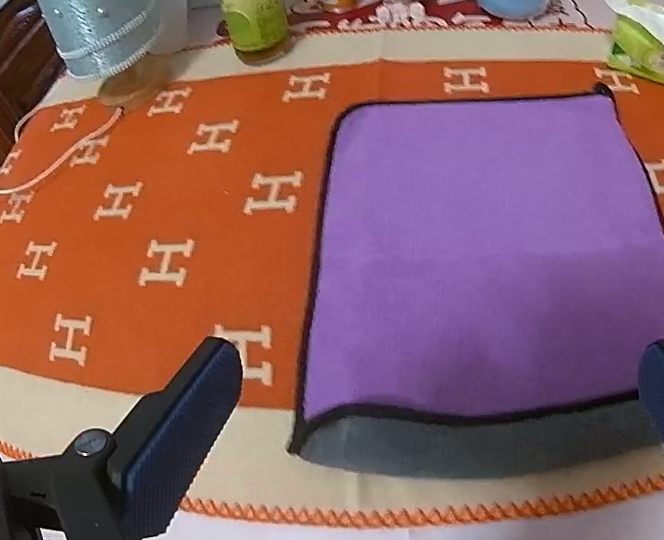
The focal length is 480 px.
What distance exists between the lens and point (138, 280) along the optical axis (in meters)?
0.398

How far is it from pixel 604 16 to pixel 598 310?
0.452 m

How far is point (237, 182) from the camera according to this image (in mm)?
434

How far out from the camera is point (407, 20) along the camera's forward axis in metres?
0.537

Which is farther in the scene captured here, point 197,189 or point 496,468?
point 197,189

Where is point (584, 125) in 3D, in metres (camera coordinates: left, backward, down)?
(-0.238, -0.390, -0.136)

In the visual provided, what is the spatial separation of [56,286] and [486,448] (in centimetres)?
40.2

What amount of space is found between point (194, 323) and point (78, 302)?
132 millimetres

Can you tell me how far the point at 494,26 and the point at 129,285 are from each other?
50.3cm

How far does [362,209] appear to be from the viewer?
0.386 metres

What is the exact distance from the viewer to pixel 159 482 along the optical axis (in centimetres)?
8.1

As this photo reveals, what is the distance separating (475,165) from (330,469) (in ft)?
0.896

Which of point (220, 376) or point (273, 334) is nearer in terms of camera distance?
point (220, 376)

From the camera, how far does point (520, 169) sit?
37.9 cm

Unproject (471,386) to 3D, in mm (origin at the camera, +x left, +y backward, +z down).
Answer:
(-89, -299, 79)

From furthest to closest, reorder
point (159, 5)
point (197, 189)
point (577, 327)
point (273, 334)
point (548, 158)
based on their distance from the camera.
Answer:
point (159, 5), point (197, 189), point (548, 158), point (273, 334), point (577, 327)

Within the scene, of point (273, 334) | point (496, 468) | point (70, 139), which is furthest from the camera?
point (70, 139)

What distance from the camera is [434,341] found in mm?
320

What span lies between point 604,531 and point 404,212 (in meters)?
0.282

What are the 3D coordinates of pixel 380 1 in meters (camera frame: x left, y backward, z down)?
(-0.054, -0.575, -0.366)

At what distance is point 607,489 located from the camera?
0.806 feet

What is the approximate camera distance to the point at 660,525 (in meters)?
0.222

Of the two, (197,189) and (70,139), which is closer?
(197,189)
